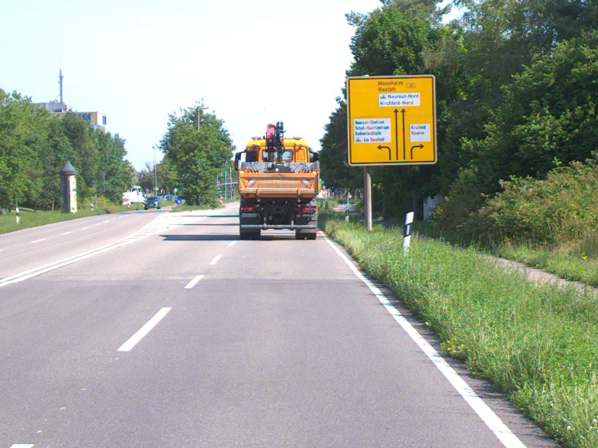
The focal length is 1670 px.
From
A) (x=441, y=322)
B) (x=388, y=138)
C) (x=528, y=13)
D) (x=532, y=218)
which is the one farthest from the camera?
(x=528, y=13)

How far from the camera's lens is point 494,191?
2032 inches

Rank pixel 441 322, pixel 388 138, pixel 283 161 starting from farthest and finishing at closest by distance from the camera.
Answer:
pixel 388 138
pixel 283 161
pixel 441 322

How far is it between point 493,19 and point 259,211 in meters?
27.4

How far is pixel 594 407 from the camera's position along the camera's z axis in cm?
1025

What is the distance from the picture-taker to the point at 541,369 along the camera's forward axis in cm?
1241

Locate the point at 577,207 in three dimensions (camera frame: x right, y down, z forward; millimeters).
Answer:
(6707, -395, 40231)

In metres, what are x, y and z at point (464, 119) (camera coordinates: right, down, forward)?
(7.18, -4.52, 72.53)

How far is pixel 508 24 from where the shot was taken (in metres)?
72.9

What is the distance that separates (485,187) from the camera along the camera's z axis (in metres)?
59.1

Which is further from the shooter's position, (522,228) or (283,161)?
(283,161)

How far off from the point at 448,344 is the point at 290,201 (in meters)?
35.5

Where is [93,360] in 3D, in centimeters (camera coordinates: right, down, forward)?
(-188, 124, 1529)

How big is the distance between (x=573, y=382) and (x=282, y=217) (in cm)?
4104

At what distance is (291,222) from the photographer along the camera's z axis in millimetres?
53537

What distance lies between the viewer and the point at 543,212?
42.6m

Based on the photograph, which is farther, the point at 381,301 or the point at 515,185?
the point at 515,185

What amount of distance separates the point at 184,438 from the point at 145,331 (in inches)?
319

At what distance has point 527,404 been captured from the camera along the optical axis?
12.0 metres

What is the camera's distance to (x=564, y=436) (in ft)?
33.9

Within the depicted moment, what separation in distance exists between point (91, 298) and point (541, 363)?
1268 cm

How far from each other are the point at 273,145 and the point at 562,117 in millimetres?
11729

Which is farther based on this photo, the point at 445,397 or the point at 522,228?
the point at 522,228
